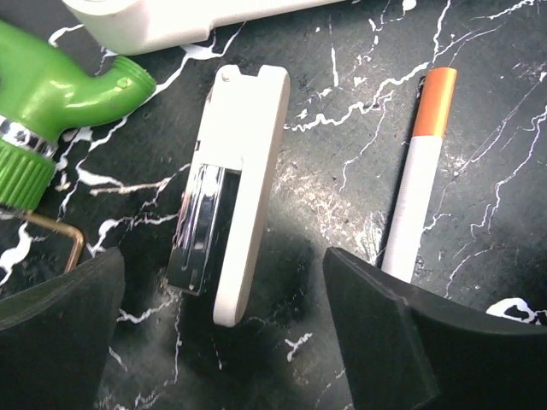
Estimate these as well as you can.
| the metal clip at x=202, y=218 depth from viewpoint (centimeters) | 14.6 |
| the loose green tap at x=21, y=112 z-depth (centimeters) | 14.0 |
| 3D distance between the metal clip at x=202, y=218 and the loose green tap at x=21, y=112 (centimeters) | 8.0 |
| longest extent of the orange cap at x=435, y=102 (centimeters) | 3.0 |
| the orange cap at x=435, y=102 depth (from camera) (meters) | 0.158 |
